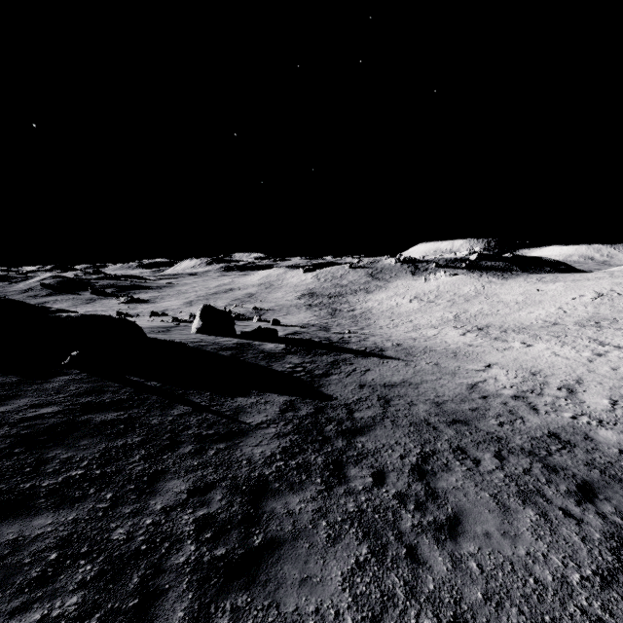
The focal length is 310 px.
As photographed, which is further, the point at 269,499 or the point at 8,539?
the point at 269,499

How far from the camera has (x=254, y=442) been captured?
859 centimetres

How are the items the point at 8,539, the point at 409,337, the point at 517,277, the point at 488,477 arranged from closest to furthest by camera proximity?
1. the point at 8,539
2. the point at 488,477
3. the point at 409,337
4. the point at 517,277

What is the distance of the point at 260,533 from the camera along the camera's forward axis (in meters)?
5.46

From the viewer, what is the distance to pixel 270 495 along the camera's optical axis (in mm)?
6484

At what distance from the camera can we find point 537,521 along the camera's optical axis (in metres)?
6.59

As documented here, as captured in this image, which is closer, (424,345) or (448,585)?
(448,585)

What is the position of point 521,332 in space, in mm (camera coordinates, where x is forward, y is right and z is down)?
(30703, 20677, 2063)

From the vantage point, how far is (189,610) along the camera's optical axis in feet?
13.2

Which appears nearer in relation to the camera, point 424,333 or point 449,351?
point 449,351

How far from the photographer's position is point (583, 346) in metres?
22.8

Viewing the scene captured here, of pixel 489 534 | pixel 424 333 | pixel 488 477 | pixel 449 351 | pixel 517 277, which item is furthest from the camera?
pixel 517 277

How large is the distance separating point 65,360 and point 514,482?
16167 mm

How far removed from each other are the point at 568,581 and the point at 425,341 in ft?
82.3

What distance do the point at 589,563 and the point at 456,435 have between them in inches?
189

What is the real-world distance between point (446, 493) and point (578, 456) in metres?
5.50

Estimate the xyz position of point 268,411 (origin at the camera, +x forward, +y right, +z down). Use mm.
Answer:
(10812, -1504, 3463)

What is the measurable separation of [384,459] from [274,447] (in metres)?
3.03

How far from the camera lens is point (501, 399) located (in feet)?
46.5

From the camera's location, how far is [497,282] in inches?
2516

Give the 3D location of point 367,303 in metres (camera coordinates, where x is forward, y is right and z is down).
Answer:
(72.19, 12.97, -1.92)

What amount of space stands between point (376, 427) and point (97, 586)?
26.6ft

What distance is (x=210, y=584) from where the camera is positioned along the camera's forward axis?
14.5 feet
